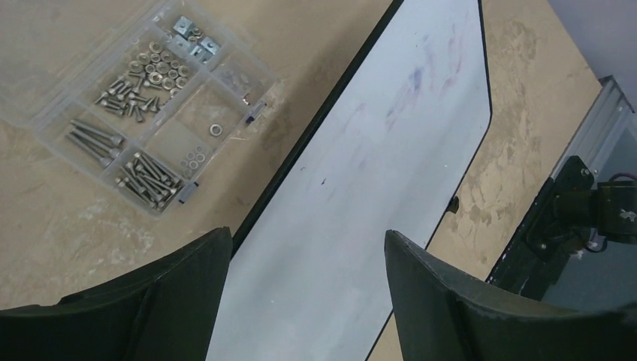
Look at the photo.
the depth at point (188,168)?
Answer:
35.7 centimetres
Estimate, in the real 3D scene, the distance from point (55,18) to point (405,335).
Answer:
42.5 centimetres
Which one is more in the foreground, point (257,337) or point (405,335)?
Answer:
point (405,335)
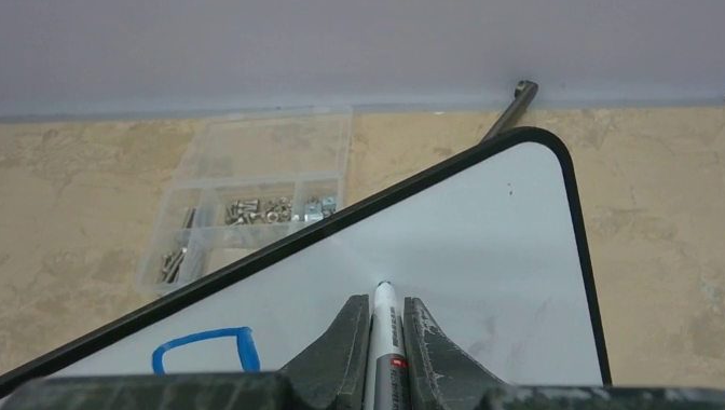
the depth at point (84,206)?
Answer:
58.5 centimetres
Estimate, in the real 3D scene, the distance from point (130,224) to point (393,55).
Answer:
37.3 centimetres
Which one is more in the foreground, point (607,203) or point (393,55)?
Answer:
point (607,203)
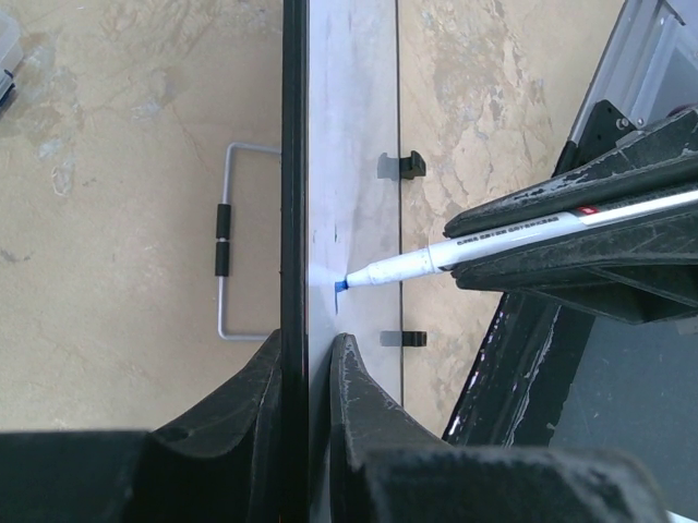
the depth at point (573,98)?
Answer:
53.0 centimetres
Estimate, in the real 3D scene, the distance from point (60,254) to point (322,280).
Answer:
26.8 centimetres
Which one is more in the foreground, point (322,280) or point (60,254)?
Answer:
point (322,280)
